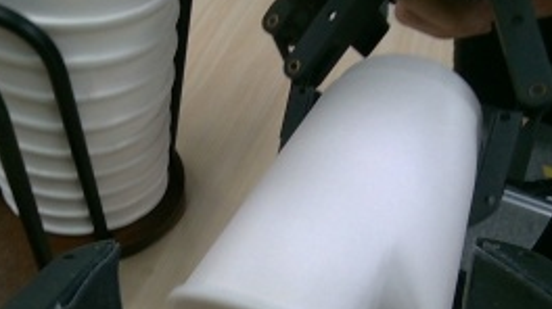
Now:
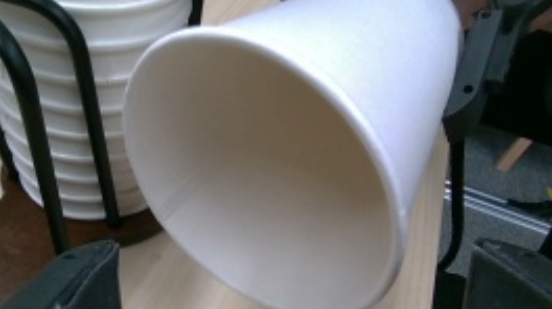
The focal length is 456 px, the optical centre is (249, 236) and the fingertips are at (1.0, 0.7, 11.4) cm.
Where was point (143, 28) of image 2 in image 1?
[126, 41]
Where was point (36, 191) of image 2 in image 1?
[15, 206]
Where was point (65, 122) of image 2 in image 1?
[45, 139]
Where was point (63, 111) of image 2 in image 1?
[42, 129]
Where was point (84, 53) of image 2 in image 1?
[62, 71]
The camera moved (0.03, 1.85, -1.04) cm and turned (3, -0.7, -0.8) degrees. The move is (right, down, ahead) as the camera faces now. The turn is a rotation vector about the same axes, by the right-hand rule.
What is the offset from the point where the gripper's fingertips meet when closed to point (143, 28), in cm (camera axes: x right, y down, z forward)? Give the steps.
Match in image 1: (126, 41)
Lens distortion: small
With the camera's turn undone = (126, 41) rotated by (-3, 0.7, 0.8) degrees = (137, 68)
Shift in y = 68 - 28 = 40 px
Pixels from centre = 68 - 236 = -168 px
Depth = (focal length * move down - pixels from centre * move ahead) / shift = (456 * 1.85 - (-168) * (-1.04)) / 40 = (843.6 - 174.72) / 40 = 668.88 / 40 = 16.7 cm
Right of the camera = (x - centre x) * depth / focal length = (143 - 249) * 16.7 / 456 = -3.9 cm
Down from the camera = (y - centre y) * depth / focal length = (28 - 236) * 16.7 / 456 = -7.6 cm
Offset = (right, down, depth) - fingertips = (-3.9, -7.6, 16.7) - (1.0, 0.7, 11.4) = (-4.9, -8.3, 5.3) cm
Between the fingers? no
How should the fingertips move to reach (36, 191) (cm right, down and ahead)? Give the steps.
Match in image 1: (15, 206)
Lens distortion: small
With the camera's turn undone = (15, 206) rotated by (-3, 0.7, 0.8) degrees = (23, 227)
Shift in y = 227 - 191 = 36 px
Pixels from centre = 227 - 236 = -9 px
Depth = (focal length * move down - pixels from centre * move ahead) / shift = (456 * 1.85 - (-9) * (-1.04)) / 36 = (843.6 - 9.36) / 36 = 834.24 / 36 = 23.2 cm
Right of the camera = (x - centre x) * depth / focal length = (36 - 249) * 23.2 / 456 = -10.8 cm
Down from the camera = (y - centre y) * depth / focal length = (191 - 236) * 23.2 / 456 = -2.3 cm
Offset = (right, down, depth) - fingertips = (-10.8, -2.3, 23.2) - (1.0, 0.7, 11.4) = (-11.8, -3.0, 11.8) cm
Between the fingers? no
